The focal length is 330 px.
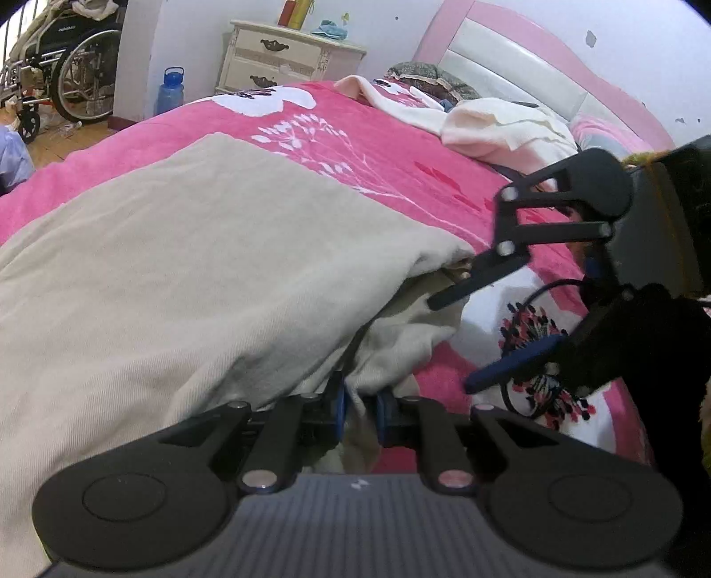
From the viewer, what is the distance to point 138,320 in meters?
0.12

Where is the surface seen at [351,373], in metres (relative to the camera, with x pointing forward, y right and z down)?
(0.126, -0.002, 0.026)

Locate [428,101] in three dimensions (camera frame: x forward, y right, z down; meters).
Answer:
(0.826, 0.207, -0.595)

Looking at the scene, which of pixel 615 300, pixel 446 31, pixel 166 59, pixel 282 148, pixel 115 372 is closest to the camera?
pixel 115 372

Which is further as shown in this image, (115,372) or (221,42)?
(221,42)

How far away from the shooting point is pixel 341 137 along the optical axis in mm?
373

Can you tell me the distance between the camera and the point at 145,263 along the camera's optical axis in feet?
0.46

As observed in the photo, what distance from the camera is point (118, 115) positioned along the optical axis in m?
1.04

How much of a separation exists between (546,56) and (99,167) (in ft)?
5.68

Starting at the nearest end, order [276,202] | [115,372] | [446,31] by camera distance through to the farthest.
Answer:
[115,372]
[276,202]
[446,31]

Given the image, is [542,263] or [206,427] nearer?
[206,427]

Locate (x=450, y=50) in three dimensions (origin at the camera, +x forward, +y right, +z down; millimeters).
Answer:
(1166, 432, -1181)

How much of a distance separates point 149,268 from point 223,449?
0.375ft

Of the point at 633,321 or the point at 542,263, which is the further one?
the point at 542,263

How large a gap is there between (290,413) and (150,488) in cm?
4.5

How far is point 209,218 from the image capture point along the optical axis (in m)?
0.18

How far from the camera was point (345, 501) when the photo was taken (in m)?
0.05

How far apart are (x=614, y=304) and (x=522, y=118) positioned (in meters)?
0.61

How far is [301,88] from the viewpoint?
48.7 centimetres

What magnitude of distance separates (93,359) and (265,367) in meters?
0.08

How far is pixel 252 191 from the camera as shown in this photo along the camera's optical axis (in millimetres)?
205

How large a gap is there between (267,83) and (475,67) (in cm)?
95.5

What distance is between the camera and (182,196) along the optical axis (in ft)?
0.58
